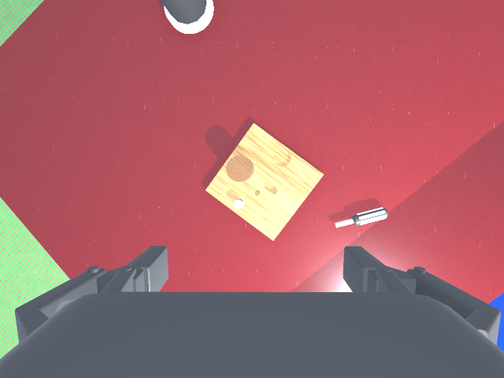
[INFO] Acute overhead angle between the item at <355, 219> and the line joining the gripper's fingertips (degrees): 16 deg
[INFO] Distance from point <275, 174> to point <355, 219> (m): 0.167 m
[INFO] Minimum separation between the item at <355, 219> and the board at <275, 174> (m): 0.071 m
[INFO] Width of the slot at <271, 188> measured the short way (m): 0.013 m
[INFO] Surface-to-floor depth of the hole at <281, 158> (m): 0.006 m
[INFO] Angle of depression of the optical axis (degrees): 84 deg
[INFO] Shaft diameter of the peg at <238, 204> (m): 0.018 m
